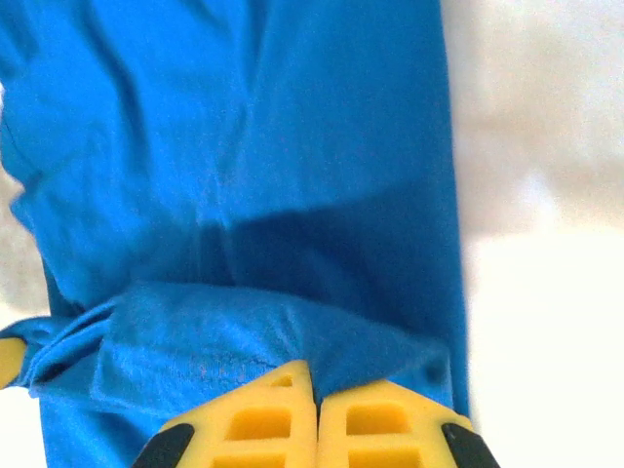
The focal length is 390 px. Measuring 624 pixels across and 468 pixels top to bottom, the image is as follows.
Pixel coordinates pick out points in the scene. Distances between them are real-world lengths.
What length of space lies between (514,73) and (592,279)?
65mm

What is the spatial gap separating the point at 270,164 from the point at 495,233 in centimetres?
8.3

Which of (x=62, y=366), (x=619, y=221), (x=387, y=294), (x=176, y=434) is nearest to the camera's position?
(x=176, y=434)

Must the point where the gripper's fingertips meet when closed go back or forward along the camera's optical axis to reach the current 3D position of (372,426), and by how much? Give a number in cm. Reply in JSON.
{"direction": "back", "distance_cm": 2.2}

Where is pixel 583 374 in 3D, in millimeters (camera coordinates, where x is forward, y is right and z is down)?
(115, 82, 41)

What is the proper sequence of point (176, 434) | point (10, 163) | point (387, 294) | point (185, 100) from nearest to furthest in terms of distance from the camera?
point (176, 434), point (387, 294), point (185, 100), point (10, 163)

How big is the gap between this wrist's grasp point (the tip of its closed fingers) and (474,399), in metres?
0.07

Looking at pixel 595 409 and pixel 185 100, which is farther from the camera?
pixel 185 100

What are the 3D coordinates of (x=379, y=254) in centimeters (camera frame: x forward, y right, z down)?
(13.6, 2.4, 0.6)

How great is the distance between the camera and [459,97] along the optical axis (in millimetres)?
120

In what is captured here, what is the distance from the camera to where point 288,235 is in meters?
0.15

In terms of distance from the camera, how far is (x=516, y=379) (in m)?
0.12

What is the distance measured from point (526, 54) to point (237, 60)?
0.332 feet

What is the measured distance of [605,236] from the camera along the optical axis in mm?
108

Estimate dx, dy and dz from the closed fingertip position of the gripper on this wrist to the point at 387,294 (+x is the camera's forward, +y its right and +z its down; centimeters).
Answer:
(4.3, 2.6, -1.5)

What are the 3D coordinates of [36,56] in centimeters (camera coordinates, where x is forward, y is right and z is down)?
(19.4, -14.1, -9.3)

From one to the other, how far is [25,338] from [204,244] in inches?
4.81

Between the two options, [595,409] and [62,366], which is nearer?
[595,409]

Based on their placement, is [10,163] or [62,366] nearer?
[62,366]

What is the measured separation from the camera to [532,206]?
0.12 metres

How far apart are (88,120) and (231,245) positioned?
10.1 centimetres

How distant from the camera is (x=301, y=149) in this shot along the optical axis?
0.465 feet

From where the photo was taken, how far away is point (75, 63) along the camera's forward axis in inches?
7.15

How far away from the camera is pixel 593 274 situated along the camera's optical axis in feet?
0.36

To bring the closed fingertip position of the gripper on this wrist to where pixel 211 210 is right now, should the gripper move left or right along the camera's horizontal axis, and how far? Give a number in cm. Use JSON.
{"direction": "left", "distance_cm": 4.5}

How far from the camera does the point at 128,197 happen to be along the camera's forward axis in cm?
18.1

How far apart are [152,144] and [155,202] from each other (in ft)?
0.09
